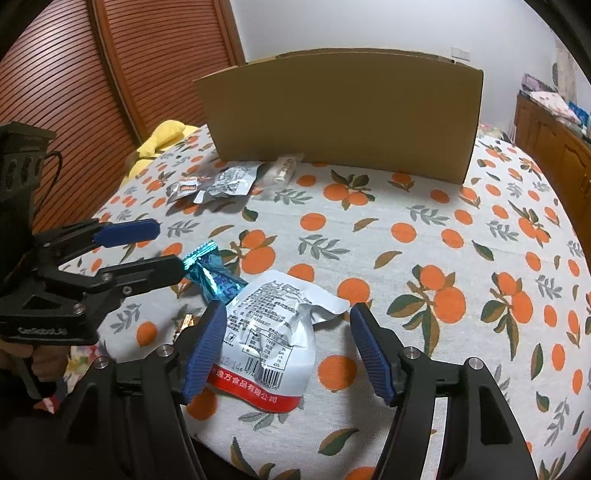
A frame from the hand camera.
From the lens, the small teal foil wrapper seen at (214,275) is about 14.4cm away.
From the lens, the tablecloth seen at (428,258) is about 14.8cm away.
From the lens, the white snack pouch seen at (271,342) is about 10.3cm away.
